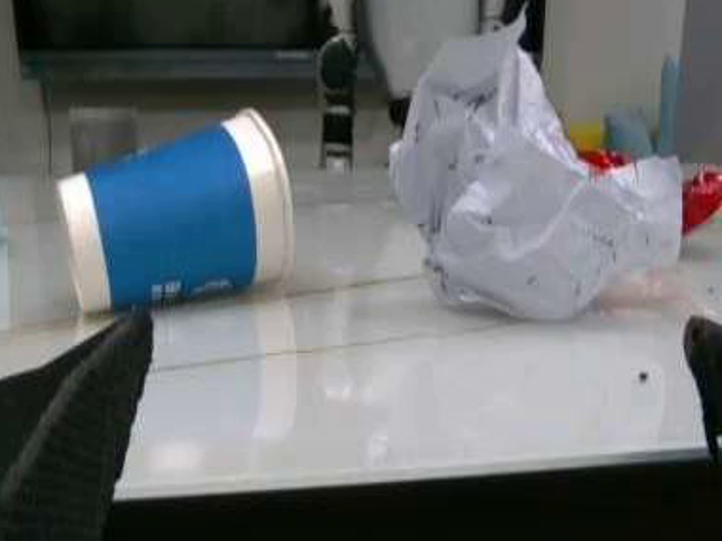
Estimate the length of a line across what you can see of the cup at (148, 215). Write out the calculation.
True size ≈ 11.9 cm
Edge pixels: (68, 230), (289, 191)
Size in the image = √((289 - 68)² + (230 - 191)²) = 224 px
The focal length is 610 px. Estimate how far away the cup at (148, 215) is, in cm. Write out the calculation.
Distance from the camera = focal length × true size / size in the image = 610 × 11.9 / 224 = 32.4 cm
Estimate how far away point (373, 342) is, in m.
0.308
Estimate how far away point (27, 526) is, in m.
0.076
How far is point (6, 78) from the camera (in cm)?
233.9
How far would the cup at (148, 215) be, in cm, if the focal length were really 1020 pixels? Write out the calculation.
Distance from the camera = focal length × true size / size in the image = 1020 × 11.9 / 224 = 54.2 cm
